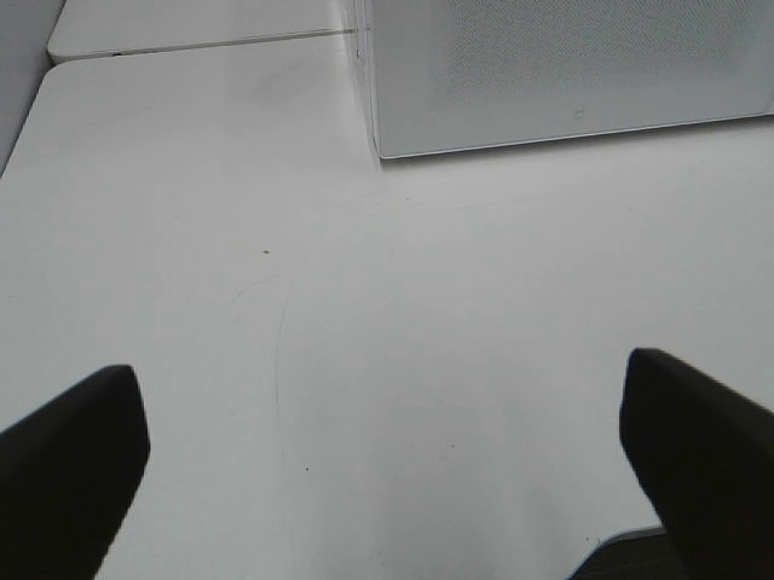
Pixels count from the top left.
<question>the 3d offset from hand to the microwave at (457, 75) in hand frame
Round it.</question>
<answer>2 inches right; 2 inches up; 15 inches forward</answer>
